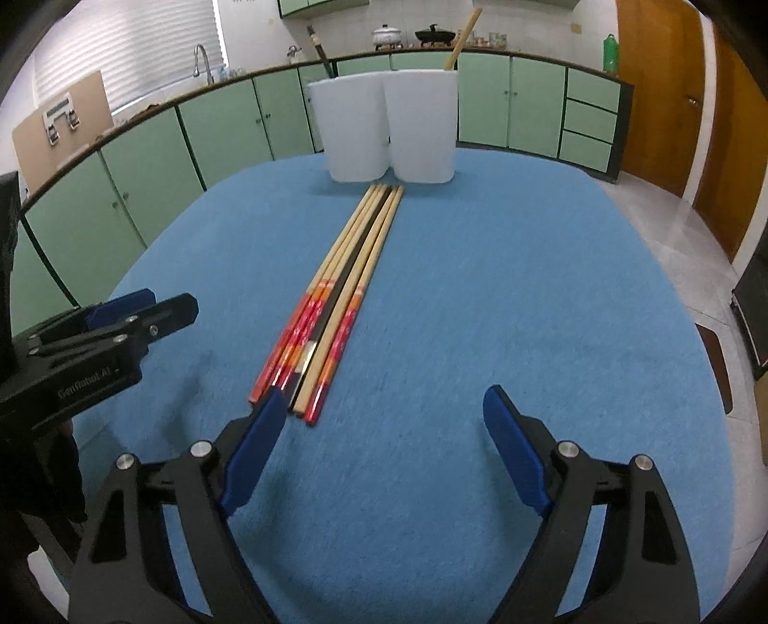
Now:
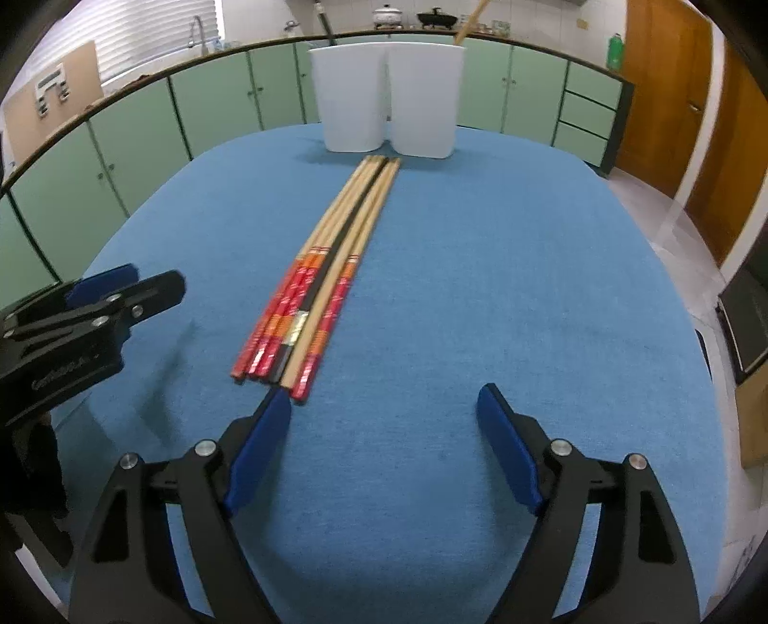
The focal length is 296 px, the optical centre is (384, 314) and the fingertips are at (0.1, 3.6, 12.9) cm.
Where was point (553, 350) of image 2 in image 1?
[541, 367]
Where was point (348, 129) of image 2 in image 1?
[351, 160]
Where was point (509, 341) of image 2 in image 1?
[498, 361]
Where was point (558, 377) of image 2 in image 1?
[547, 393]
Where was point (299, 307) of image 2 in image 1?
[309, 337]
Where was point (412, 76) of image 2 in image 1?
[408, 104]
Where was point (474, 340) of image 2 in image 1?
[466, 363]
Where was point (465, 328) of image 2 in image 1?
[460, 352]
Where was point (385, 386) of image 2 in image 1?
[387, 409]
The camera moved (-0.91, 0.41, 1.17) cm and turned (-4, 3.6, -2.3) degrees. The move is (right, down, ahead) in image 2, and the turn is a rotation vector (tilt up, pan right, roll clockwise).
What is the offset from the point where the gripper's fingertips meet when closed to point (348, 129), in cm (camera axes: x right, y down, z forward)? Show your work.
In image 1: (351, 160)
Lens distortion: too large to triangulate
Depth ≈ 26.0 cm
Right of the camera ≈ -3.7 cm
Down from the camera ≈ -19.1 cm
From the fingertips = (right, down, depth) − fingertips = (-3.7, -19.1, 26.0) − (0.1, 3.6, 12.9) = (-3.8, -22.7, 13.1) cm
Would the fingertips close on that exact spot? no
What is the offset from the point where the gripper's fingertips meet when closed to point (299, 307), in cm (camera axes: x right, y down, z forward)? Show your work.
In image 1: (309, 337)
Lens distortion: small
Without the rotation = (309, 337) rotated by (4, -3.6, 2.3) degrees = (289, 313)
Parallax in x = 289 − 299 = -10 px
Pixels from centre = 289 − 384 = -95 px
Depth = (focal length × move right − pixels from centre × move ahead) ÷ parallax = (296 × (-0.91) − (-95) × 1.17) ÷ (-10) = (-269.36 − (-111.15)) ÷ (-10) = -158.21 ÷ (-10) = 15.8 cm
Right of the camera ≈ -4.7 cm
Down from the camera ≈ -0.4 cm
From the fingertips = (right, down, depth) − fingertips = (-4.7, -0.4, 15.8) − (0.1, 3.6, 12.9) = (-4.8, -4.0, 2.9) cm
Would the fingertips close on that exact spot? no
